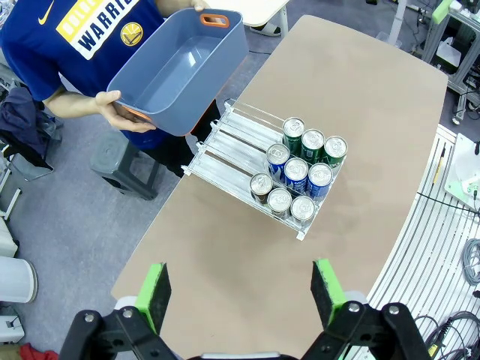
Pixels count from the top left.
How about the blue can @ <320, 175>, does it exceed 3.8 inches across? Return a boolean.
false
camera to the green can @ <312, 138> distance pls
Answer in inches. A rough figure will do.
23 inches
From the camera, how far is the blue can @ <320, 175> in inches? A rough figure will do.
22 inches
